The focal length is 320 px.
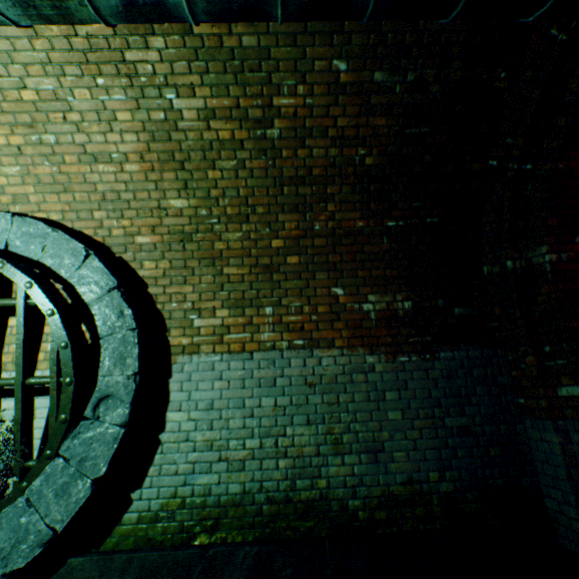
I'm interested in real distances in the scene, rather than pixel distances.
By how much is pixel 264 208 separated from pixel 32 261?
2390 millimetres

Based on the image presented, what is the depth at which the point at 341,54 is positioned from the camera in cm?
280

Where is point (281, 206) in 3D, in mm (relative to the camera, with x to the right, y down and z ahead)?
(-80, -899, 3482)

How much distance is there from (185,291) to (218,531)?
7.48 ft

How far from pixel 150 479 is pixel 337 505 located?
174 cm

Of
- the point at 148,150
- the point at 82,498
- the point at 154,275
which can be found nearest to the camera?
the point at 82,498

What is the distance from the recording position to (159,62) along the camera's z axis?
2803mm

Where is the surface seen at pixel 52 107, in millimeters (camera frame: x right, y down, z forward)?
(-2207, -1695, 3014)

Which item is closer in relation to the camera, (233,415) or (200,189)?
(233,415)

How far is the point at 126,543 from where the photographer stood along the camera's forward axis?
9.34 ft

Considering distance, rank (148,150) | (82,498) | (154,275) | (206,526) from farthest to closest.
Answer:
(154,275) → (148,150) → (206,526) → (82,498)

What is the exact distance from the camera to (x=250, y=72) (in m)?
2.88

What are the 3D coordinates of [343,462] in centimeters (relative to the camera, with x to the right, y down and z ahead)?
(51, 164, 305)

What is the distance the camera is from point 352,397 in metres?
3.23

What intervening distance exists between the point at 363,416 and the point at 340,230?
1948 millimetres

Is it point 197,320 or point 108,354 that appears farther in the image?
point 197,320

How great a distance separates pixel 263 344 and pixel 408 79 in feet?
9.54

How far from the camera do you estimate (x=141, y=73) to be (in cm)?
286

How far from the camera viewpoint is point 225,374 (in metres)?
3.29

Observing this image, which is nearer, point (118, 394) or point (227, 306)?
point (118, 394)

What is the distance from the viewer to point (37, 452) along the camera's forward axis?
307cm

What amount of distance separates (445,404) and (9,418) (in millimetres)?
4285

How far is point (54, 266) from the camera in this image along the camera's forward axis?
3.24 meters
